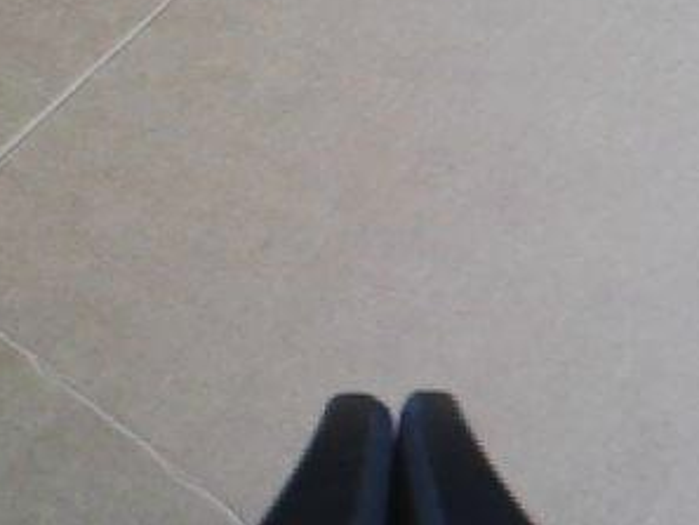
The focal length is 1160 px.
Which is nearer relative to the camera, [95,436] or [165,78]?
[95,436]

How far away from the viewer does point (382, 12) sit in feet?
1.020

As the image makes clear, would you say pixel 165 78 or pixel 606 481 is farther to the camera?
pixel 165 78

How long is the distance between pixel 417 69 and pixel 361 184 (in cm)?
3.8

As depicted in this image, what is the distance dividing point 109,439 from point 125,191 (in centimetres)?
6.3

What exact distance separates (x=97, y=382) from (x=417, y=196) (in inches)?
3.42

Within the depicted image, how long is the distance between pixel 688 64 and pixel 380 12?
8.2cm

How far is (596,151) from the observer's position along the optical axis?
28.7 centimetres

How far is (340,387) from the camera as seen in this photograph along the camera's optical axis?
263mm

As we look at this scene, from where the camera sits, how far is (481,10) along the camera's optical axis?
0.309m

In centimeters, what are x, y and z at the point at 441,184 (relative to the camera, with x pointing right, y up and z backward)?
(2.3, 1.9, -28.5)

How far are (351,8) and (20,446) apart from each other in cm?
14.1

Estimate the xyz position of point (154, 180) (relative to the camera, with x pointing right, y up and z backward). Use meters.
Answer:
(-0.049, 0.021, -0.291)

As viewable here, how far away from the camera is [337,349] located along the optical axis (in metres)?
0.267

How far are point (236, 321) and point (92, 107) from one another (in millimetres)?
75

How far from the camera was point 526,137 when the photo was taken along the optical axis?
29.0 cm

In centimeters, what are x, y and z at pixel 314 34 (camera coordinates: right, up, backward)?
(-1.0, 6.1, -30.9)

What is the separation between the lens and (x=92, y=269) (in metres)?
0.281

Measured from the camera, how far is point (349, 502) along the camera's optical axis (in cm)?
9.6

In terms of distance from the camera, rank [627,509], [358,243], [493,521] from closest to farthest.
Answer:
[493,521], [627,509], [358,243]

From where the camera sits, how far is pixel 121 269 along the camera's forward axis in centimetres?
28.1

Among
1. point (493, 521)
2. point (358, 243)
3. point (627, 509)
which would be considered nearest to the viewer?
point (493, 521)
